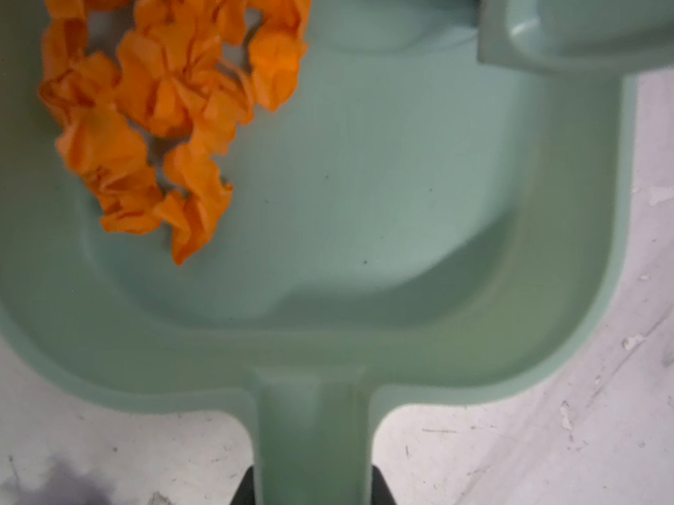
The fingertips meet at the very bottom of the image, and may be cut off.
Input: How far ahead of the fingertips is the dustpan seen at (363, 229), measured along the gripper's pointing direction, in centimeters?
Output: In the pointing direction, the distance still to close between the jaws and the dustpan seen at (363, 229) is 3.6 centimeters.
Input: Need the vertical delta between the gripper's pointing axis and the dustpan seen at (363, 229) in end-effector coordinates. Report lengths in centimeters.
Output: Measured in the wrist cam image, the dustpan seen at (363, 229)'s vertical distance from the end effector's aim line is 5.8 centimeters up.
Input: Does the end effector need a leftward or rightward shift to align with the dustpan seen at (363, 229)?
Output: In the photo, the dustpan seen at (363, 229) is found to the right of the gripper.
